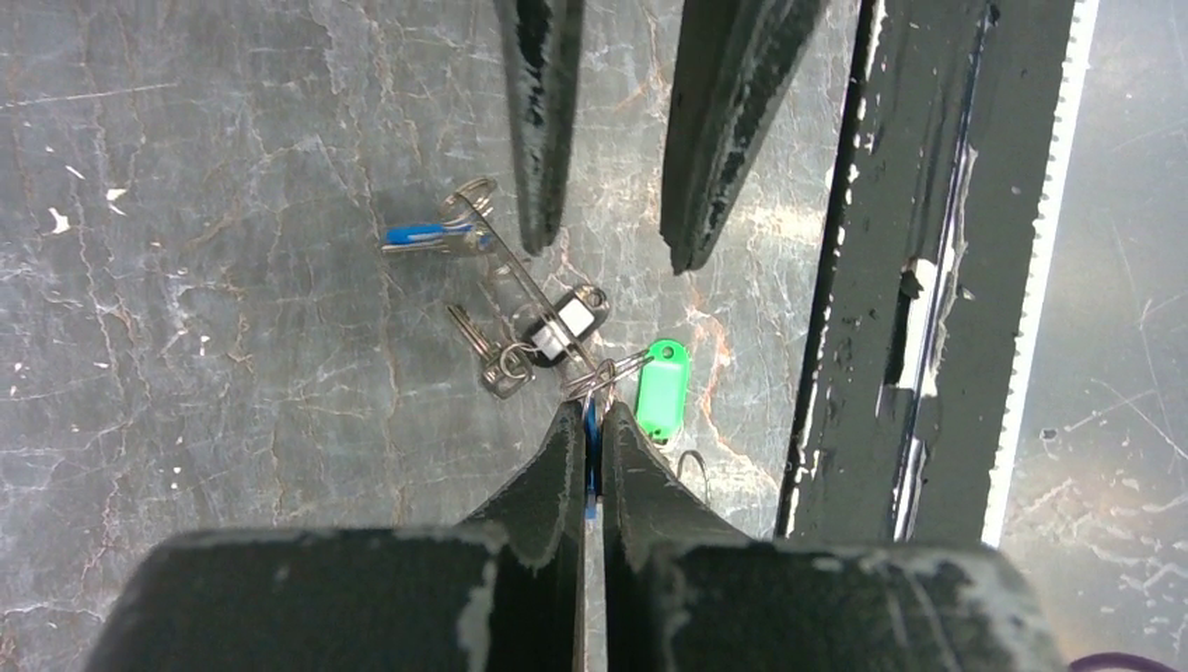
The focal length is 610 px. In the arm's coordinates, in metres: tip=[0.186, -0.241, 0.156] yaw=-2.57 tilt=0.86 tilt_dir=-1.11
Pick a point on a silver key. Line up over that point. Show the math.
Silver key: at (484, 353)
Going straight down, the gripper lands at: (561, 368)
Gap right in the image ≈ -0.037 m
Gap up in the image ≈ 0.009 m
Image right, in the arm's axes = (cos(yaw), sin(yaw)) = (cos(-2.57), sin(-2.57)) = (-0.841, -0.541)
Image up, in the arm's axes = (-sin(yaw), cos(yaw)) = (0.541, -0.841)
Move = gap right * image right + gap up * image up = -0.037 * (-0.841, -0.541) + 0.009 * (0.541, -0.841) = (0.036, 0.012) m
New position = tip + move = (0.186, -0.241) + (0.036, 0.012) = (0.222, -0.229) m
Distance to move = sqrt(0.036^2 + 0.012^2) = 0.038 m
Lined up already (within 0.02 m)? 0.038 >= 0.02, so no
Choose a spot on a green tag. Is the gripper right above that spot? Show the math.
Green tag: at (661, 389)
Going straight down, the gripper lands at: (561, 368)
Gap right in the image ≈ 0.050 m
Gap up in the image ≈ -0.012 m
Image right, in the arm's axes = (cos(yaw), sin(yaw)) = (cos(-2.57), sin(-2.57)) = (-0.841, -0.541)
Image up, in the arm's axes = (-sin(yaw), cos(yaw)) = (0.541, -0.841)
Move = gap right * image right + gap up * image up = 0.050 * (-0.841, -0.541) + (-0.012) * (0.541, -0.841) = (-0.049, -0.017) m
New position = tip + move = (0.186, -0.241) + (-0.049, -0.017) = (0.137, -0.258) m
Distance to move = sqrt((-0.049)^2 + (-0.017)^2) = 0.052 m
Lined up (within 0.02 m)? 0.052 >= 0.02, so no
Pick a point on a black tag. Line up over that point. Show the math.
Black tag: at (577, 314)
Going straight down, the gripper lands at: (561, 368)
Gap right in the image ≈ 0.009 m
Gap up in the image ≈ 0.026 m
Image right, in the arm's axes = (cos(yaw), sin(yaw)) = (cos(-2.57), sin(-2.57)) = (-0.841, -0.541)
Image up, in the arm's axes = (-sin(yaw), cos(yaw)) = (0.541, -0.841)
Move = gap right * image right + gap up * image up = 0.009 * (-0.841, -0.541) + 0.026 * (0.541, -0.841) = (0.006, -0.027) m
New position = tip + move = (0.186, -0.241) + (0.006, -0.027) = (0.192, -0.268) m
Distance to move = sqrt(0.006^2 + (-0.027)^2) = 0.028 m
Lined up already (within 0.02 m)? 0.028 >= 0.02, so no
